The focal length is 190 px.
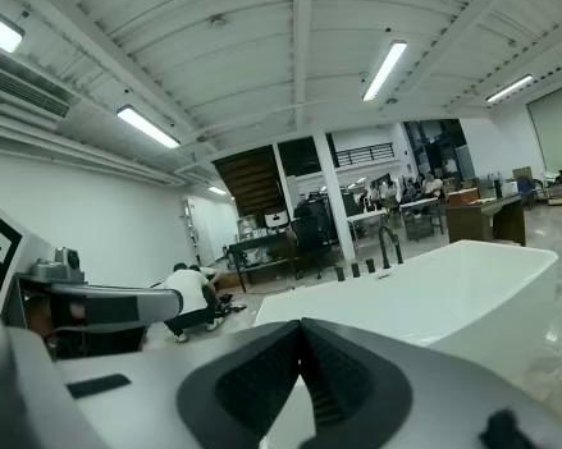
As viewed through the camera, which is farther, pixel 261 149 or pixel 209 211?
pixel 209 211

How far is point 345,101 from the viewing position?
314.2cm

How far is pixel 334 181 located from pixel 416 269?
296.1cm

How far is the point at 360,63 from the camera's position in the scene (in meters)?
2.136

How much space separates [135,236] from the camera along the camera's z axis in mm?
3260

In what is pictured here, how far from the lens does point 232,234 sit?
19.237ft

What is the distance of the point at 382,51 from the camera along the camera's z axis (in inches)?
73.39

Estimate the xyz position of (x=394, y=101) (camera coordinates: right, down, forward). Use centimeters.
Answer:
(185.1, -206.7, 257.6)

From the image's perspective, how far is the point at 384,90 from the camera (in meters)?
2.818

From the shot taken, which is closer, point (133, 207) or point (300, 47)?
point (300, 47)

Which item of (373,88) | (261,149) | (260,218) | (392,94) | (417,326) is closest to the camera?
(417,326)

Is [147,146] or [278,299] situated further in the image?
[147,146]

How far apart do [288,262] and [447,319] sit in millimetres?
3444

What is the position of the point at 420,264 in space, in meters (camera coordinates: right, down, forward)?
(0.873, 0.253, 1.027)

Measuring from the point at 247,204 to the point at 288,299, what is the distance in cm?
451.1

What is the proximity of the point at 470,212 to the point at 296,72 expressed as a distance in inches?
99.52

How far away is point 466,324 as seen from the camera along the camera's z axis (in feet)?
1.392

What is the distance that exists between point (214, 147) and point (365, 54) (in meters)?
3.036

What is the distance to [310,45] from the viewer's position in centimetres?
177.8

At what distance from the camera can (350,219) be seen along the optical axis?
359.0cm

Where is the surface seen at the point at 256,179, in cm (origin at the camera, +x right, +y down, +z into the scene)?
(-63.3, -115.2, 492.4)

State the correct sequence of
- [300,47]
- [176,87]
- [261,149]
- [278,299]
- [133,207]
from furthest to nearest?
[261,149]
[133,207]
[176,87]
[300,47]
[278,299]

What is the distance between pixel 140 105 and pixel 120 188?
174.8 cm
